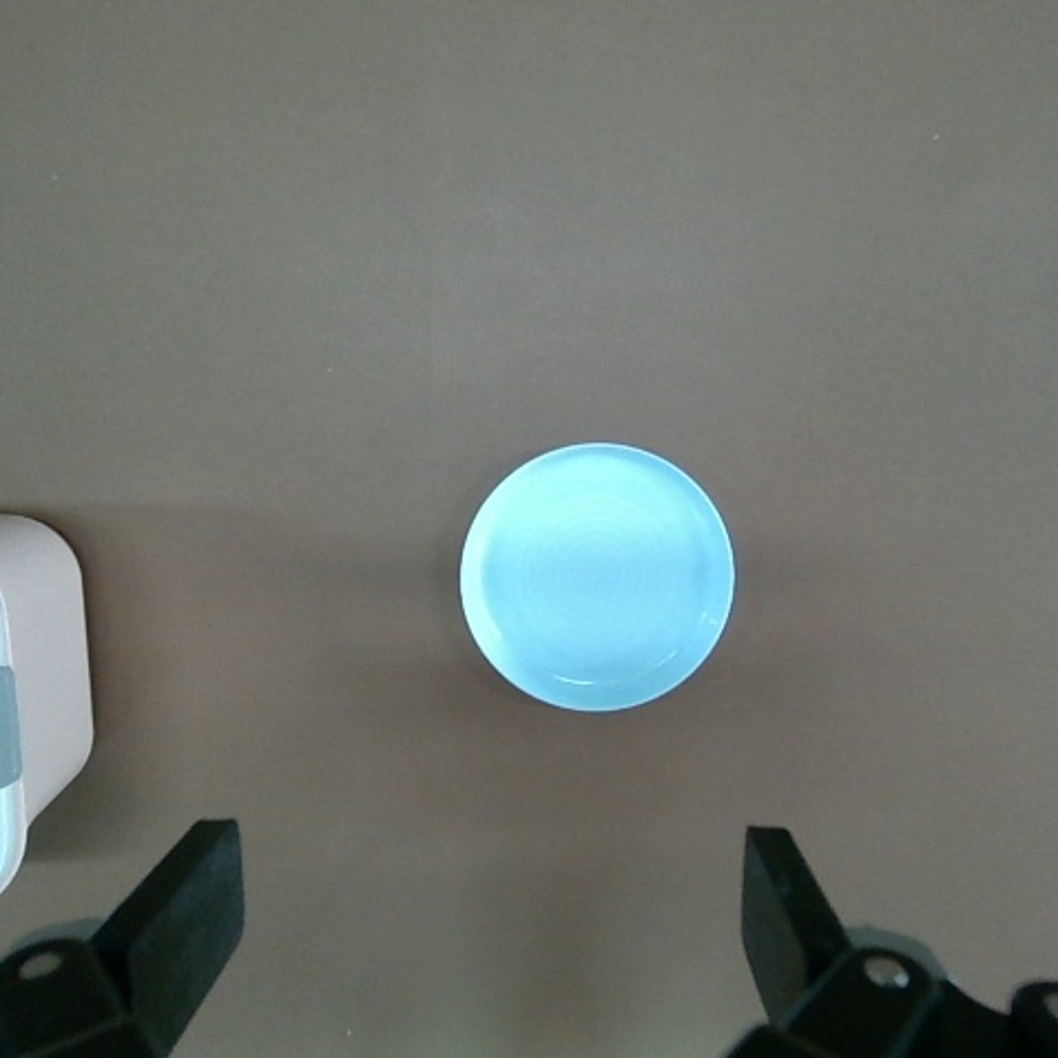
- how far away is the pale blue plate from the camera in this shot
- 23.0 inches
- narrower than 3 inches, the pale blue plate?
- No
